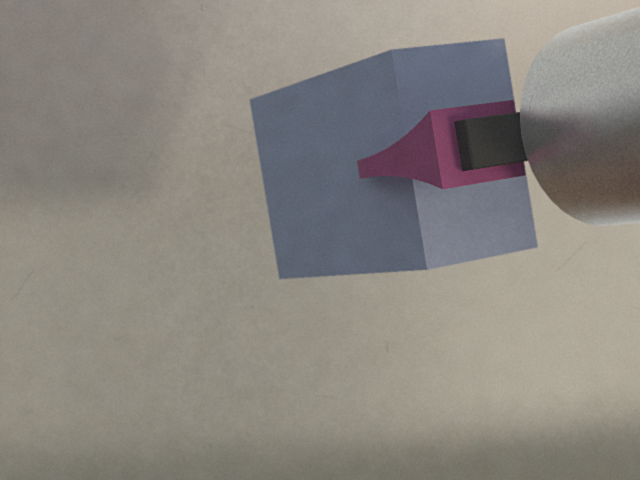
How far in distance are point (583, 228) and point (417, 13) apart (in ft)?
0.60

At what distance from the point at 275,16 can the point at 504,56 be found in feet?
0.64

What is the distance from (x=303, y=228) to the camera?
520 millimetres

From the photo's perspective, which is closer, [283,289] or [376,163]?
[376,163]

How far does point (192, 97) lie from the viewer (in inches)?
25.88

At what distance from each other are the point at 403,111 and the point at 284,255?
11.5cm

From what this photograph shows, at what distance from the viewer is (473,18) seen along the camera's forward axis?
25.54 inches

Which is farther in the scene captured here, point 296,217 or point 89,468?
point 89,468

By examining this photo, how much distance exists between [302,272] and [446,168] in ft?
0.52

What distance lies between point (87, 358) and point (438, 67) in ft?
1.26

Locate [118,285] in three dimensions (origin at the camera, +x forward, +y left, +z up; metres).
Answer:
(0.732, 0.115, -0.026)

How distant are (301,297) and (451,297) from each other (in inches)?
3.59

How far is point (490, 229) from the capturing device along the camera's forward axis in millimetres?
459

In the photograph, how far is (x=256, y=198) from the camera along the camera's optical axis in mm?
704

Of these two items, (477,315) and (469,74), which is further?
(477,315)

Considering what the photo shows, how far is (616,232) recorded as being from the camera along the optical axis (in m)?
0.76

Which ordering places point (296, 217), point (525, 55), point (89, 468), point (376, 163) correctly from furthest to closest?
1. point (89, 468)
2. point (525, 55)
3. point (296, 217)
4. point (376, 163)

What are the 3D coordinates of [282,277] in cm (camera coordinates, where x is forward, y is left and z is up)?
(54.3, 1.6, -1.6)

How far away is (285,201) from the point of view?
20.85 inches

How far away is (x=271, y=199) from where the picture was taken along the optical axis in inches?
21.27

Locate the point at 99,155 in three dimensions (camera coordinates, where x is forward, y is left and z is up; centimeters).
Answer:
(67.3, 11.5, 4.4)

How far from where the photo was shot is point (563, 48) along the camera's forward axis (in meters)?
0.38

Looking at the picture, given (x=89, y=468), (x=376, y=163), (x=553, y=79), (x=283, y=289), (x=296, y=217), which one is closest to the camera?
(x=553, y=79)
